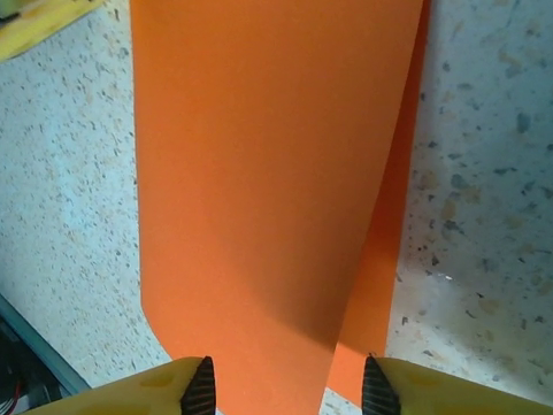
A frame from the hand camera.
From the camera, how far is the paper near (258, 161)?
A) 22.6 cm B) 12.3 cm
B)
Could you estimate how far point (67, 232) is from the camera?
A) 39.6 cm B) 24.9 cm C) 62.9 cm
B)
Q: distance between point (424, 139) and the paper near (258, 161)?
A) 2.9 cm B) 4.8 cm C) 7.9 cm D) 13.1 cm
B)
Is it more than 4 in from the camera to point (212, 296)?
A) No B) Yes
B)
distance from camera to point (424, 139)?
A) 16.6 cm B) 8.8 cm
B)
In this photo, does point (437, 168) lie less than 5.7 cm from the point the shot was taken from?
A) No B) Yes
A)
